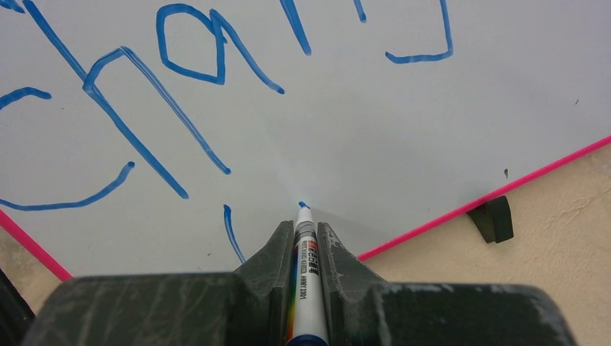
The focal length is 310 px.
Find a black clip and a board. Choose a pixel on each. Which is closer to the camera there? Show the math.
Black clip: pixel (491, 215), depth ≈ 20.2 cm
Board: pixel (376, 109), depth ≈ 17.7 cm
Depths: 17.7 < 20.2
Closer: board
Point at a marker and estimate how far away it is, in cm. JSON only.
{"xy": [306, 320], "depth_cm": 6.2}
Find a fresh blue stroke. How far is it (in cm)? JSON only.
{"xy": [70, 205], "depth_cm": 16.1}
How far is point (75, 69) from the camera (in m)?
0.136
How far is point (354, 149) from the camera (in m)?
0.183
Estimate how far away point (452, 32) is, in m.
0.171
